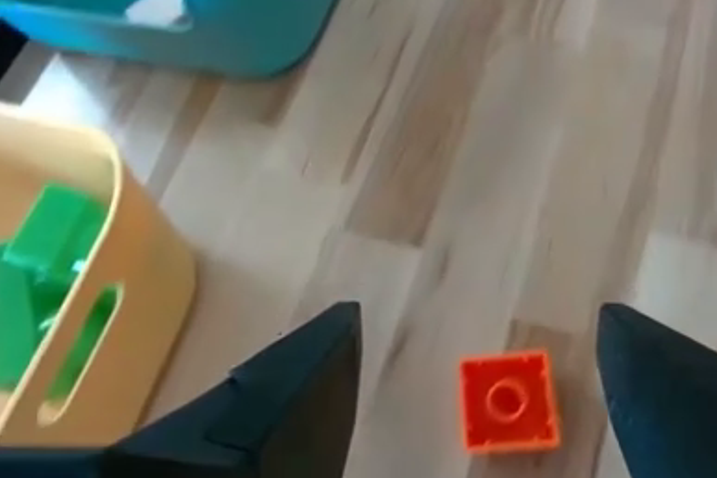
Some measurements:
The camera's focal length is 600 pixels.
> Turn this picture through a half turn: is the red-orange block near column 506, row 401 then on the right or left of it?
left
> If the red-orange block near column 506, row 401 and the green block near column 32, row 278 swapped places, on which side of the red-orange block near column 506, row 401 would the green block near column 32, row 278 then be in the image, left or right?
right
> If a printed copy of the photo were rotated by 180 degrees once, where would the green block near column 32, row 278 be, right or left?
right
